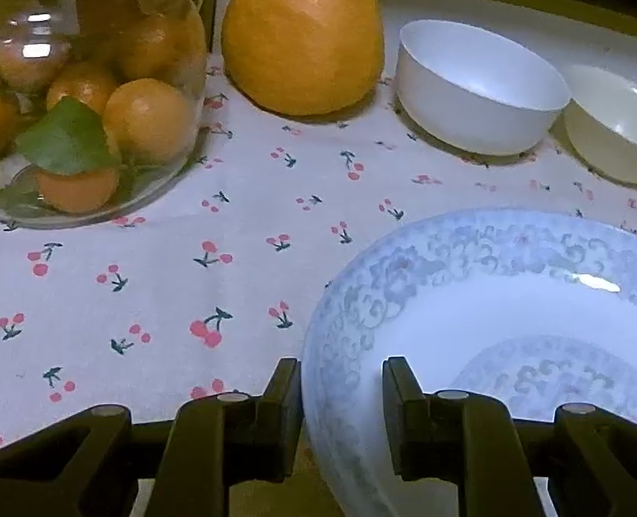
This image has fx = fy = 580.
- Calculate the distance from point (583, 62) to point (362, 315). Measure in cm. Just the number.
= 36.5
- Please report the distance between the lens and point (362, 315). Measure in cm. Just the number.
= 17.9
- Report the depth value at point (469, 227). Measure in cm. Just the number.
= 20.2
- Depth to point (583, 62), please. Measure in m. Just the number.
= 0.421
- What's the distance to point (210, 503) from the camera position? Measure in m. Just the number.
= 0.068
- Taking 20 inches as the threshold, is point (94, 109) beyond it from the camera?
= no
